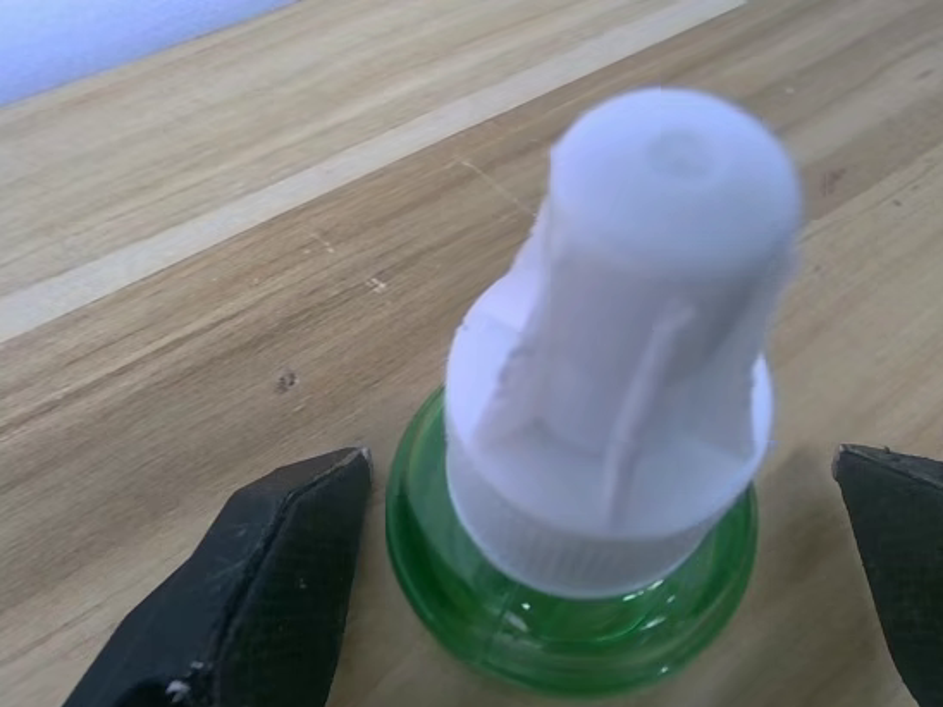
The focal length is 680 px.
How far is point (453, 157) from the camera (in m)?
0.14
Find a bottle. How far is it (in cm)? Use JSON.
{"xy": [572, 508], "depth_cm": 6.1}
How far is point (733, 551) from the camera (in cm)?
9.8
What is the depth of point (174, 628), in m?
0.06
